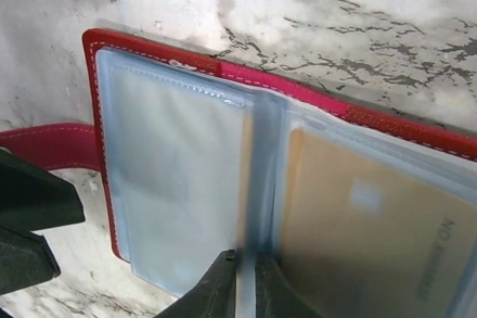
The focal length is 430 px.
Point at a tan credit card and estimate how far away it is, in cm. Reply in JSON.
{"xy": [376, 244], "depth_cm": 11.3}
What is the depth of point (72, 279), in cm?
25.6
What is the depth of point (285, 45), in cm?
11.6
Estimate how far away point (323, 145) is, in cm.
11.2
